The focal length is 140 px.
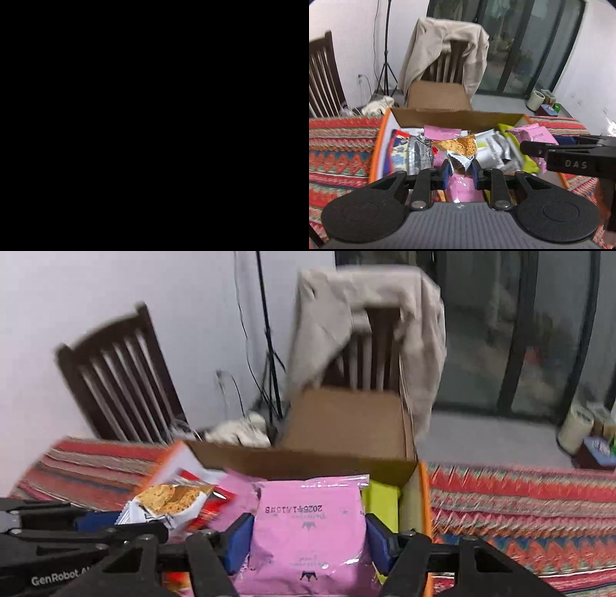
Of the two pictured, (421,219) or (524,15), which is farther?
(524,15)

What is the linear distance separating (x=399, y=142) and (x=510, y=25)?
1881 mm

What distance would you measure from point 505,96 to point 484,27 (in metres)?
1.102

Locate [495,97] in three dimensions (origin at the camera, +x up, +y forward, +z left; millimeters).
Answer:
(432, 2033, -498)

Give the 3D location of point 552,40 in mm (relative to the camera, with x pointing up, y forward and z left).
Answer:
(1292, 1517, -1339)

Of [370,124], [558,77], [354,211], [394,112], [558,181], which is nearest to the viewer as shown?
[354,211]

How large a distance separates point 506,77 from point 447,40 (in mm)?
1340

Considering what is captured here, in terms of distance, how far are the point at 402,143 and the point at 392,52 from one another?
1.374 meters

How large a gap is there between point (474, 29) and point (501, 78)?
49.34 inches

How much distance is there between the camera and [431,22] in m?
0.684

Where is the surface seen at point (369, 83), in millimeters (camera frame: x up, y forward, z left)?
(444, 1186, 944)

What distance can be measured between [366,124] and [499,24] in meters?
1.781

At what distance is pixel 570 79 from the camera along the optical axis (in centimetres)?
189.6

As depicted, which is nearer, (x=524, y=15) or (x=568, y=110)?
(x=524, y=15)

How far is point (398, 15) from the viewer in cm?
93.8

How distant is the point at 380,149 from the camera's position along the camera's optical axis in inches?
7.70

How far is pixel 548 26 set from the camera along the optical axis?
1387mm

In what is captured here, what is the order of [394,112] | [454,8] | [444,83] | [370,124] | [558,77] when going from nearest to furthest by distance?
[394,112], [370,124], [444,83], [454,8], [558,77]

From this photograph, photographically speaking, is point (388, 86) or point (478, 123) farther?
point (388, 86)

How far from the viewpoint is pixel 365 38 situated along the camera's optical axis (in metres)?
0.827

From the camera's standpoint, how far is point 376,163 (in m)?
0.174

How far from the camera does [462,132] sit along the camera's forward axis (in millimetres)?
311

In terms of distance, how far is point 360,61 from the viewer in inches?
35.15
